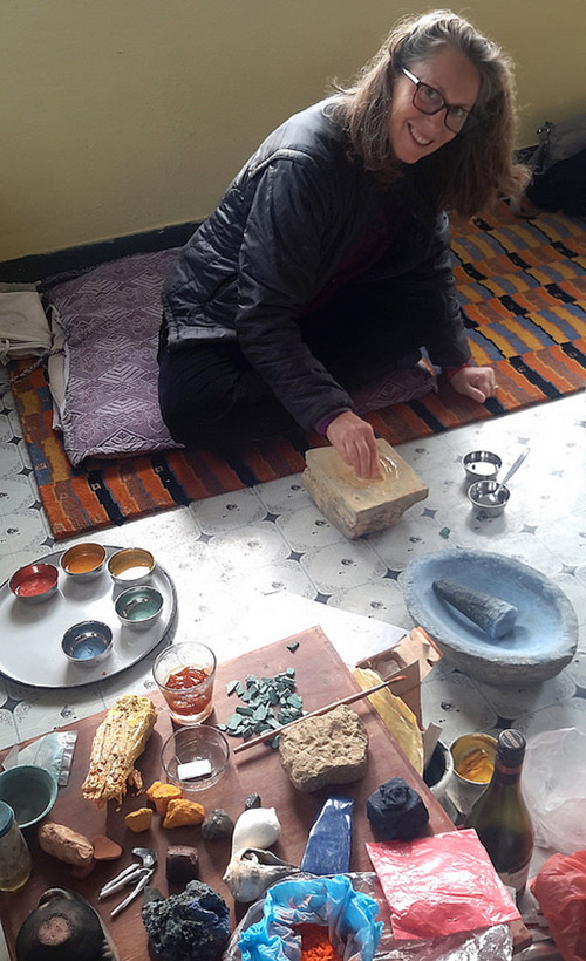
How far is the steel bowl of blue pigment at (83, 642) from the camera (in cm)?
168.2
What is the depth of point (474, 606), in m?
1.615
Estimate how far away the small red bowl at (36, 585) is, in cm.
177.9
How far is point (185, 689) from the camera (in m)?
1.282
